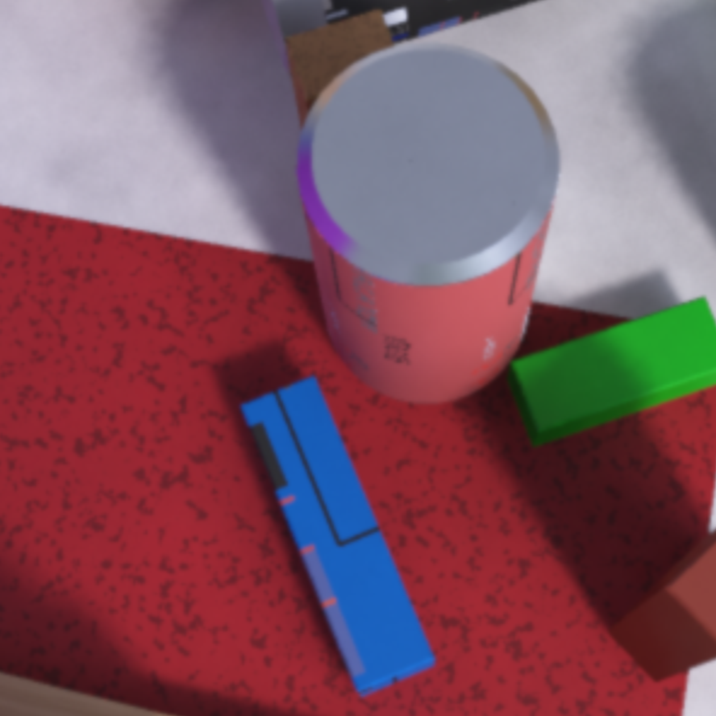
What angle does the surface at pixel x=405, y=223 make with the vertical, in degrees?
90°
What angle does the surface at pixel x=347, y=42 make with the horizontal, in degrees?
0°
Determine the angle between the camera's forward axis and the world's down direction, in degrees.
17°
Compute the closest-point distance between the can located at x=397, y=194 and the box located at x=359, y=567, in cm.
1.3 cm
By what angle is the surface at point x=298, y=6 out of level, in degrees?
46°
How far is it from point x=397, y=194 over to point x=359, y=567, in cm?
12.3 cm
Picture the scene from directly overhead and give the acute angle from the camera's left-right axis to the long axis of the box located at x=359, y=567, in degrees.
67°
